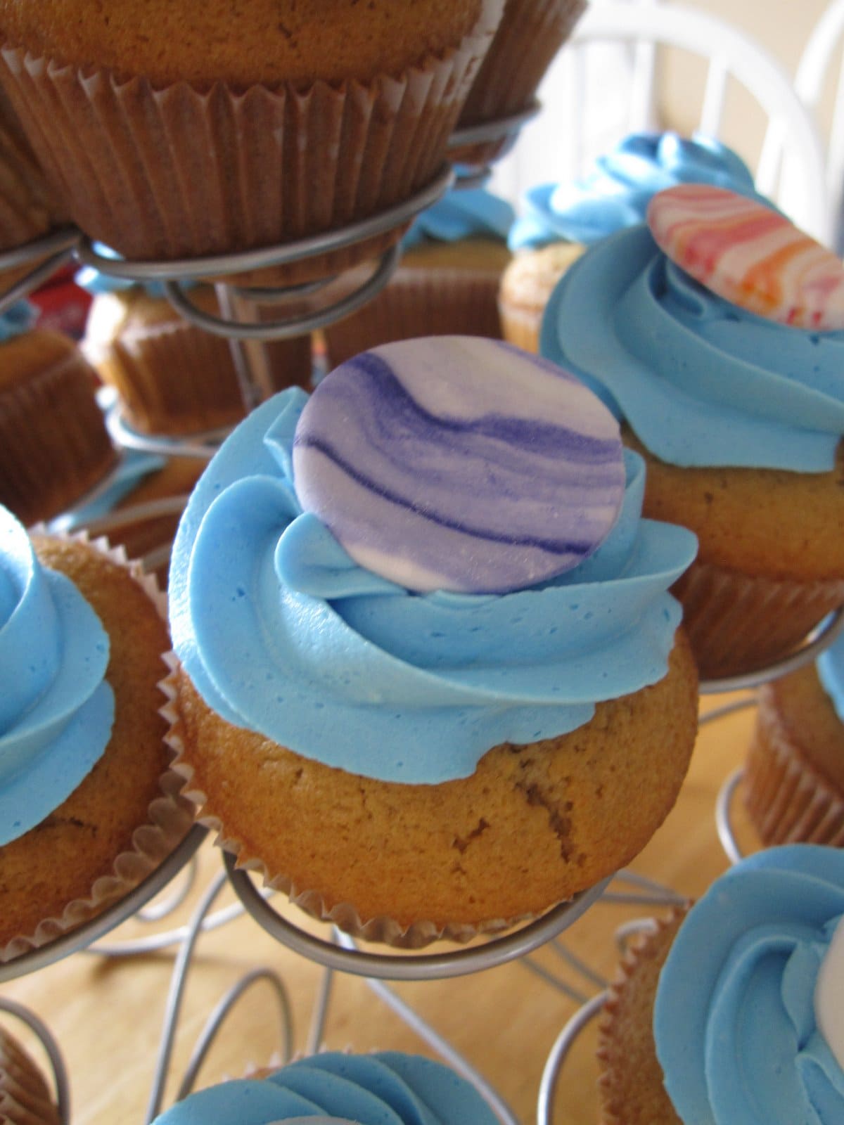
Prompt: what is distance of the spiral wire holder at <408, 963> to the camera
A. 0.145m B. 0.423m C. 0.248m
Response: A

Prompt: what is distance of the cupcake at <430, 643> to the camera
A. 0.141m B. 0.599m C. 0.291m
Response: A

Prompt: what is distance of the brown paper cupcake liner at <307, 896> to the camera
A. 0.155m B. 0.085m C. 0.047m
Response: A

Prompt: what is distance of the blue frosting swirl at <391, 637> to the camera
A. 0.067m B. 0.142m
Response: B

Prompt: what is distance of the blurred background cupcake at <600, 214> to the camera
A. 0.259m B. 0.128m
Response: A

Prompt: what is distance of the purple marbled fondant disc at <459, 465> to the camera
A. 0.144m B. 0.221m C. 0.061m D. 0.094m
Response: A

